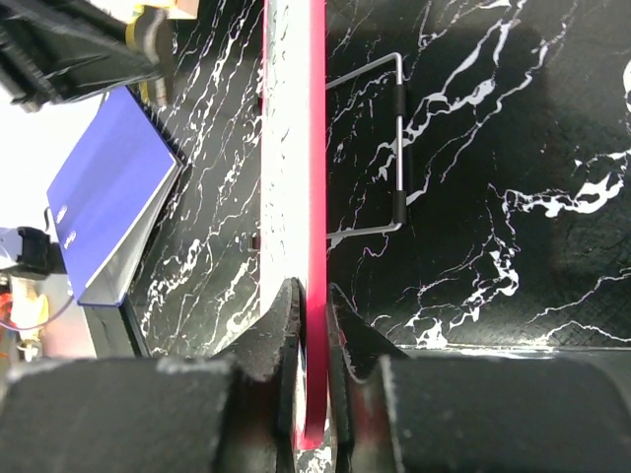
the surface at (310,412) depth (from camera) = 11.1 cm.
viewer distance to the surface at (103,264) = 58.5 cm.
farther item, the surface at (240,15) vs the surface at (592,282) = The surface at (240,15).
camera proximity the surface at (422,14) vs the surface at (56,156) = The surface at (422,14).
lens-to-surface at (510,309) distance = 25.4 cm.
